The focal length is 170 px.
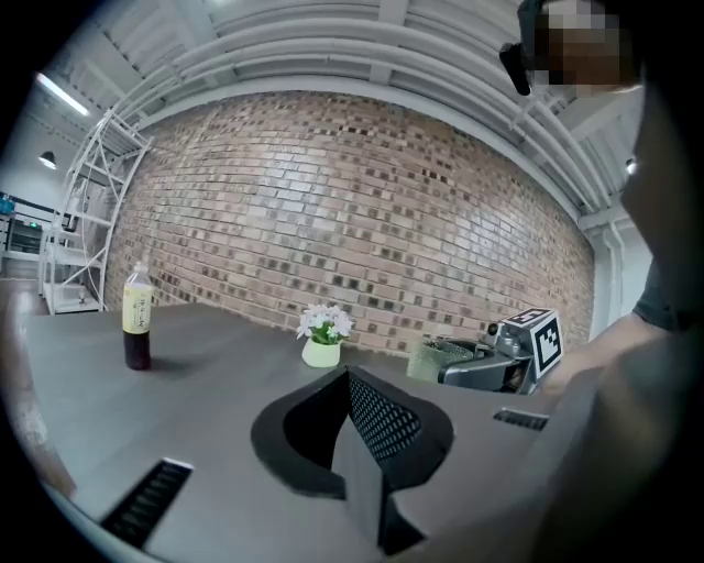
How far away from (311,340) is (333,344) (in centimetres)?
7.5

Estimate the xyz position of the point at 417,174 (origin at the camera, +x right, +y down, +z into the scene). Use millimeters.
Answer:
(377, -604, 816)

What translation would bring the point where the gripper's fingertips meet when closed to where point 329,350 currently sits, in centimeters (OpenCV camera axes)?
(-7.9, 17.6, 40.6)

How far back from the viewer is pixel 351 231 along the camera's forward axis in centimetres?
78.3

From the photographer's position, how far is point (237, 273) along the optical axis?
2.444ft

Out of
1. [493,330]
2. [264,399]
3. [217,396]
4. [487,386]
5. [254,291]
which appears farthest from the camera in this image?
[254,291]

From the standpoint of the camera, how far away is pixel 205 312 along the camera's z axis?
0.60 m

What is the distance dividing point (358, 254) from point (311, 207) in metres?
0.33

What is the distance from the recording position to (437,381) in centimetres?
14.0

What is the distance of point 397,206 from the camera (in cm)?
80.1

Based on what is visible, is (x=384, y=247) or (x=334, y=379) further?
(x=384, y=247)

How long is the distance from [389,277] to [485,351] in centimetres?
61.4

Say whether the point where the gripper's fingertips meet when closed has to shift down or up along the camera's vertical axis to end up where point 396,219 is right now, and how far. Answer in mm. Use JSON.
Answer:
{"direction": "up", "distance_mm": 362}

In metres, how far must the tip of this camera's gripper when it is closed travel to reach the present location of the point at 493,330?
0.21

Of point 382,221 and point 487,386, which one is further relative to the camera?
point 382,221

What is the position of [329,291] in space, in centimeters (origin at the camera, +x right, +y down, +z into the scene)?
(-10.2, 5.5, 76.7)

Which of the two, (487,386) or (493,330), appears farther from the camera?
(493,330)

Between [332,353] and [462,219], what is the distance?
3.171ft

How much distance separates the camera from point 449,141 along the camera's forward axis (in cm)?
84.5

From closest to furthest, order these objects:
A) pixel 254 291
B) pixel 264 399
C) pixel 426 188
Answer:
1. pixel 264 399
2. pixel 254 291
3. pixel 426 188

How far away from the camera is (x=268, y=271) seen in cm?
75.5

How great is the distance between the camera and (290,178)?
777 millimetres

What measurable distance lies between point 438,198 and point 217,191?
1282 millimetres

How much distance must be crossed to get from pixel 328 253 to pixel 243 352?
535 millimetres

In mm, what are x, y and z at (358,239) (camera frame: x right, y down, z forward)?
(33, -197, 783)

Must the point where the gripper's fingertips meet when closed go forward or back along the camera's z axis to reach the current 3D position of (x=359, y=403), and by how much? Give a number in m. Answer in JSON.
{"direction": "back", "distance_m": 0.025}

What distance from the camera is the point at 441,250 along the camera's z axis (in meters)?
0.81
